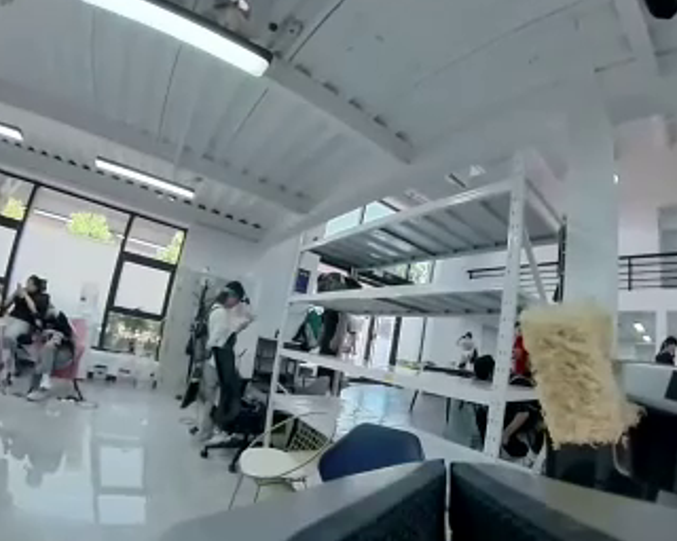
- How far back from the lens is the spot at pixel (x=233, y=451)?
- About 2.76 metres.
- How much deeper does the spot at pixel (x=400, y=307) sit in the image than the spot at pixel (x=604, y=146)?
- Depth difference is 0.83 metres.
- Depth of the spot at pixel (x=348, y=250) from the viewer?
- Approximately 2.57 metres.
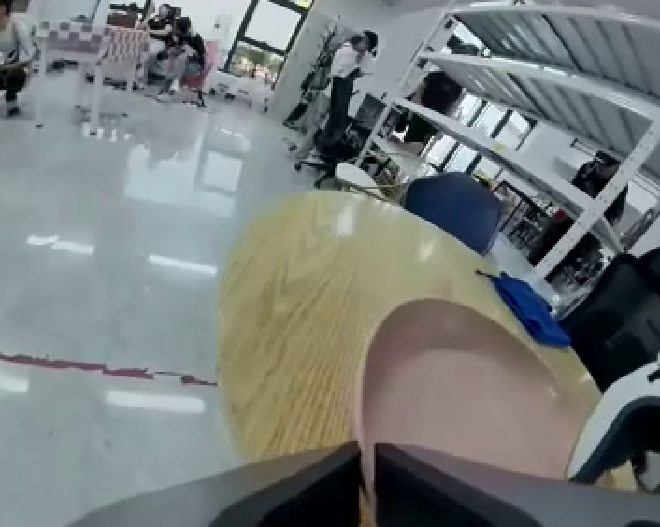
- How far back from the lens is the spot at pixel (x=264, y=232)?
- About 0.25 metres.
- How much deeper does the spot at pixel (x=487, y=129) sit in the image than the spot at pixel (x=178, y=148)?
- Depth difference is 3.80 metres.
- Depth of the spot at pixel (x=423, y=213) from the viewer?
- Approximately 1.20 metres.
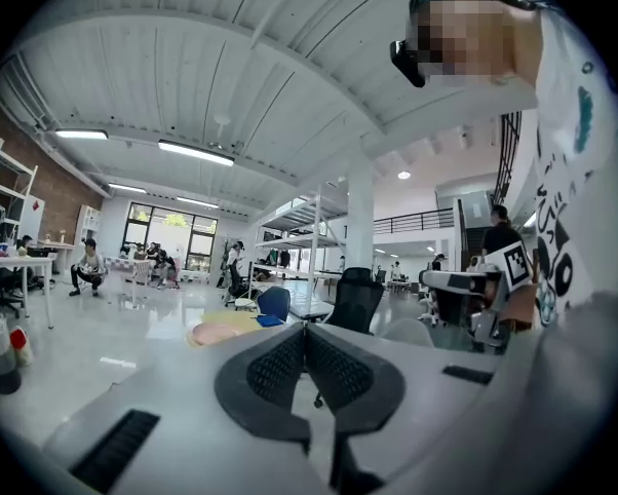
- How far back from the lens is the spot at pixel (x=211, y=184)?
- About 3.51 metres.
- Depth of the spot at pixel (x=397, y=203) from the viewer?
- Approximately 7.00 metres.
